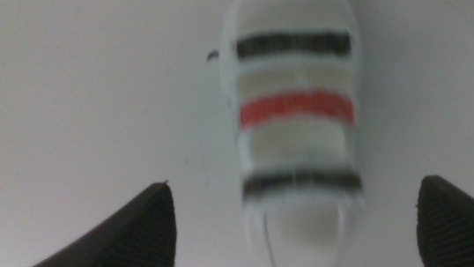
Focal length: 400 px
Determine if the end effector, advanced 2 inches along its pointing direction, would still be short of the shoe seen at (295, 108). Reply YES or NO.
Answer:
NO
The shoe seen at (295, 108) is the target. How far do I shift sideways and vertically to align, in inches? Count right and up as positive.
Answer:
+0.0, +0.8
